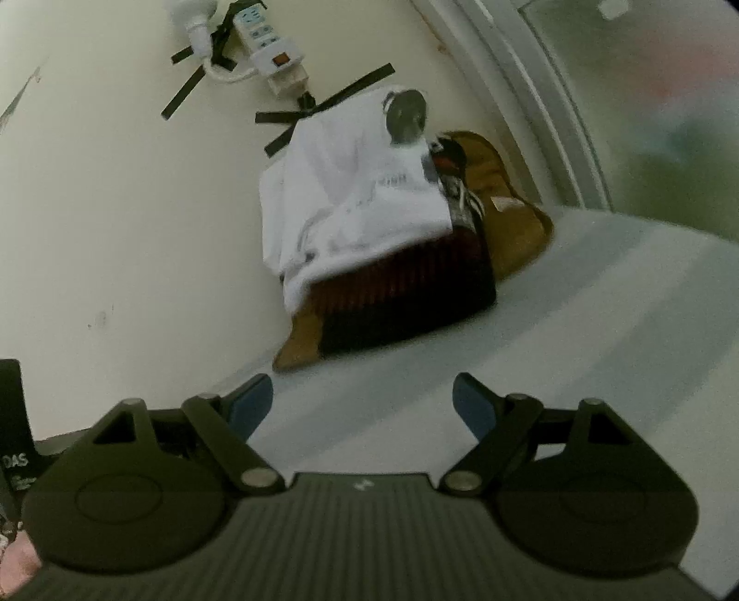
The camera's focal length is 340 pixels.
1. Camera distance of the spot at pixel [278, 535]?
Looks like 4.4cm.
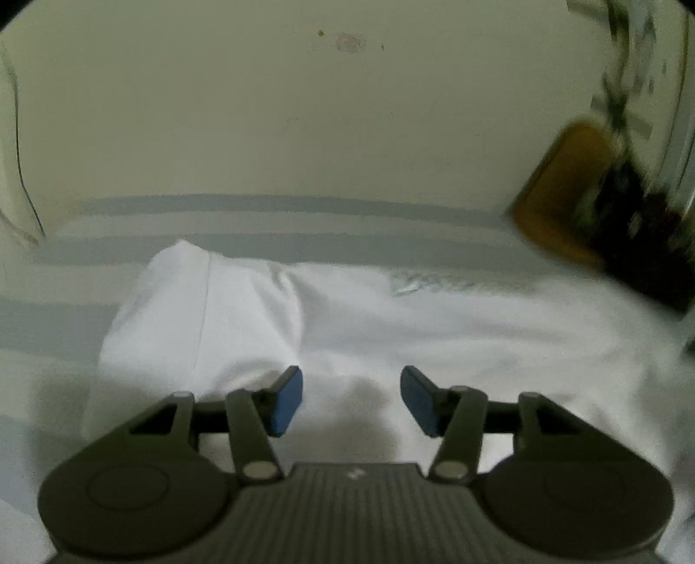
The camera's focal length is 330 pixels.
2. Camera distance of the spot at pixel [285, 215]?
Looks like 34.4cm.
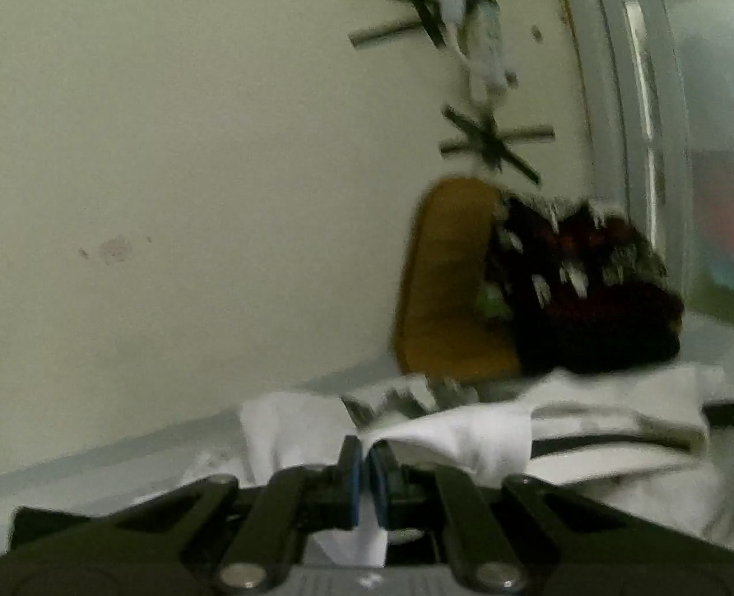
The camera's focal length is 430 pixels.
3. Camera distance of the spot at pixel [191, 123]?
Looks like 38.5cm.
